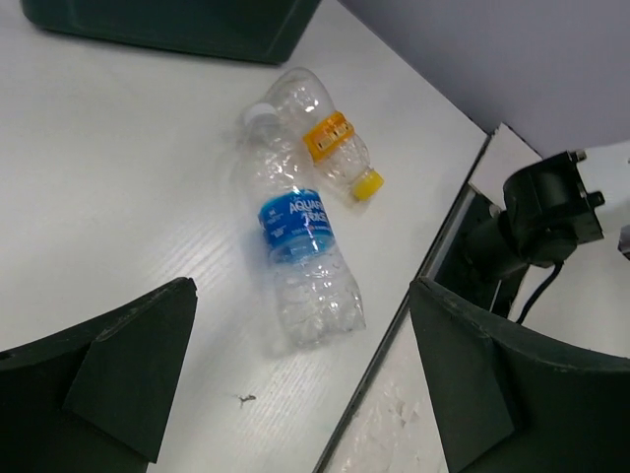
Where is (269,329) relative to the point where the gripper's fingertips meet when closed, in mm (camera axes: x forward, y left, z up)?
(164, 34, -55)

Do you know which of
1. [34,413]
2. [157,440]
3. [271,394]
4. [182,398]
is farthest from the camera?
[271,394]

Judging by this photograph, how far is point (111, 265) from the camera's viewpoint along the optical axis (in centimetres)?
28.2

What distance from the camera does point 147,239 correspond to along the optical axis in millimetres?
302

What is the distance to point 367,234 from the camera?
1.335 ft

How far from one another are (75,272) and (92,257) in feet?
0.050

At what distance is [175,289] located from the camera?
131mm

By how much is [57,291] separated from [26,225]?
5.5 centimetres

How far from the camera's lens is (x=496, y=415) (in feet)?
0.260

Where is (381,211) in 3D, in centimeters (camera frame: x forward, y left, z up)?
(43.0, -7.1, 3.4)

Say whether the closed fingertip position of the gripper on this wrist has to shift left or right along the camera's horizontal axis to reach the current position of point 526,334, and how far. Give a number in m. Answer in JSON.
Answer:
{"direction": "right", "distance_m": 0.054}

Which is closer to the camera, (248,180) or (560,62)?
(248,180)

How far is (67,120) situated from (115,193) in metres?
0.078

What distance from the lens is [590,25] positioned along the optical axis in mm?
497

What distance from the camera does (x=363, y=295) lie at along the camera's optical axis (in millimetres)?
370

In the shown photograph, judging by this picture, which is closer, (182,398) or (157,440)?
(157,440)

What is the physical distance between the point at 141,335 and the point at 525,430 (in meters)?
0.093

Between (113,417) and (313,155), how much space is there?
0.327 metres

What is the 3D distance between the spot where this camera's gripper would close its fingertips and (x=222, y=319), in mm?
172

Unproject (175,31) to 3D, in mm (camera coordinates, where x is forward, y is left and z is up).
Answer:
(367, 137, 203)

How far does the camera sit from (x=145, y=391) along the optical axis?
0.353ft

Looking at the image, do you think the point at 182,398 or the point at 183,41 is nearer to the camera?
the point at 182,398

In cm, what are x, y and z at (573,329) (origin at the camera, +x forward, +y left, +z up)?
(48.5, -32.5, -11.1)

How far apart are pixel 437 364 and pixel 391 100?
0.483 meters

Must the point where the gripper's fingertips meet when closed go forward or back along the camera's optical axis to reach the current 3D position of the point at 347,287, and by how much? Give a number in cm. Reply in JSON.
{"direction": "forward", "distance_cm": 15.2}

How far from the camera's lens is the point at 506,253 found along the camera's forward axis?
397 millimetres

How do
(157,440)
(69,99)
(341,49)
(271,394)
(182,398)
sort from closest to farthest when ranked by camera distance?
(157,440) < (182,398) < (271,394) < (69,99) < (341,49)
